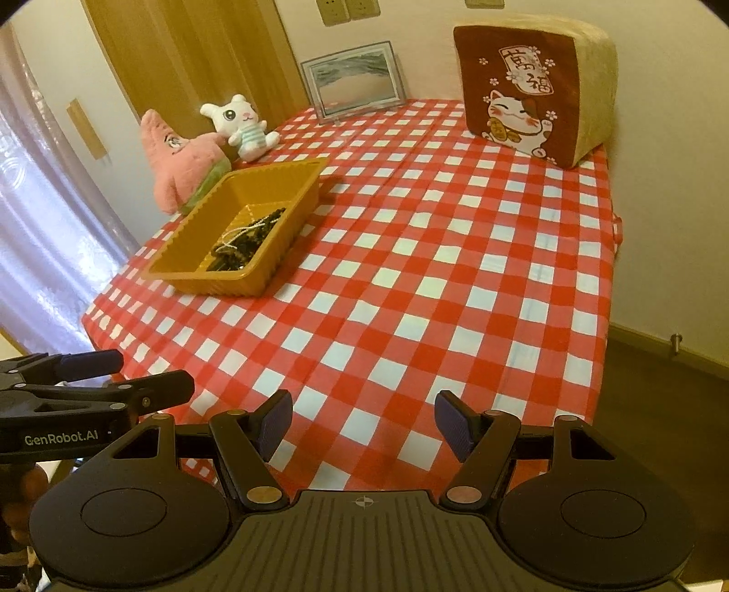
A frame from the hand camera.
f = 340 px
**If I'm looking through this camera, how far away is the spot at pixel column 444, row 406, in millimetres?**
I'd say 120 mm.

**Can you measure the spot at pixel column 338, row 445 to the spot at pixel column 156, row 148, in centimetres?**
roughly 63.2 cm

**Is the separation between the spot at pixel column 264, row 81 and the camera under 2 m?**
yes

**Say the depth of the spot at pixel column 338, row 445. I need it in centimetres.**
Approximately 27.0 cm.

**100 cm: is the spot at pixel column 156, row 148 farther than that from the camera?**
no

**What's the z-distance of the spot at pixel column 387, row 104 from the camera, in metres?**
Depth: 0.700 m.

